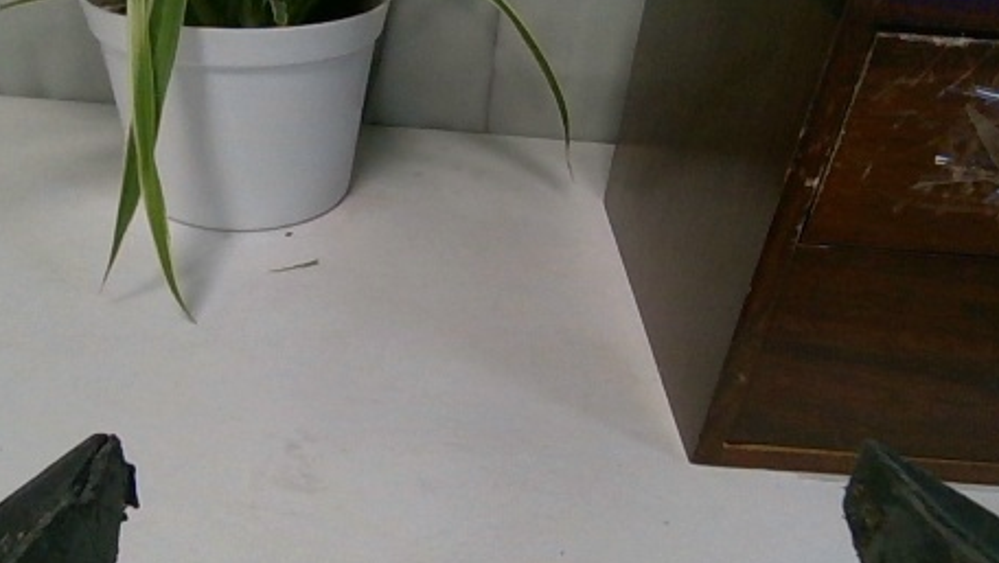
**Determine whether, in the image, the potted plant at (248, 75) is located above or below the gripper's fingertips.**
Above.

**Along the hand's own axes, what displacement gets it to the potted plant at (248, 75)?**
9.2 cm left, then 6.5 cm down, then 40.4 cm forward.

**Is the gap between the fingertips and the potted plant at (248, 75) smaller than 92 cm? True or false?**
True.

